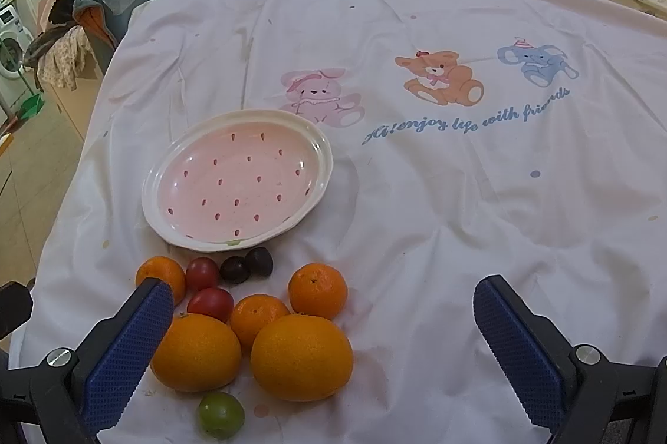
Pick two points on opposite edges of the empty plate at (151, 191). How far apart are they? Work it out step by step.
Physical size ≈ 19.8 cm
Opposite edges: (144, 212), (331, 149)
Size in pixels = sqrt((331 - 144)^2 + (212 - 149)^2) = 197 px
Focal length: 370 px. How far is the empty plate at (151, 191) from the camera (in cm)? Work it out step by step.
Distance from the camera = focal length * physical size / size in pixels = 370 * 19.8 / 197 = 37.2 cm
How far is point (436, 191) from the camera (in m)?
0.32
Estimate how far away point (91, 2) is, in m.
0.48
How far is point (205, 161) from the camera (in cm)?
40.2
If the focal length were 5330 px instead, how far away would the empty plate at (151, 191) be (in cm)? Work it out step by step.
Distance from the camera = focal length * physical size / size in pixels = 5330 * 19.8 / 197 = 535.7 cm
